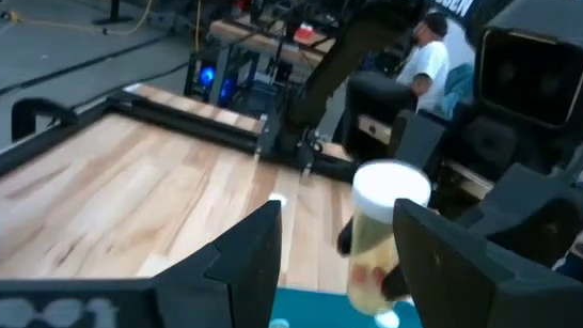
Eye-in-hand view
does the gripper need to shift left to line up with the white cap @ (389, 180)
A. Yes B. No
B
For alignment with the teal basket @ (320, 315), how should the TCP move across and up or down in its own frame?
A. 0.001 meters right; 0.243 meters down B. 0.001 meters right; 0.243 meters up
A
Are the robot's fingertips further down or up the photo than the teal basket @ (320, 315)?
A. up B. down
A
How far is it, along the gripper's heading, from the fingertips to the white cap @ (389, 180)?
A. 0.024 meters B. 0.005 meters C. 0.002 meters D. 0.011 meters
A
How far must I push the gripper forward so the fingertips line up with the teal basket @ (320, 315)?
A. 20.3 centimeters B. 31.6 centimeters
A
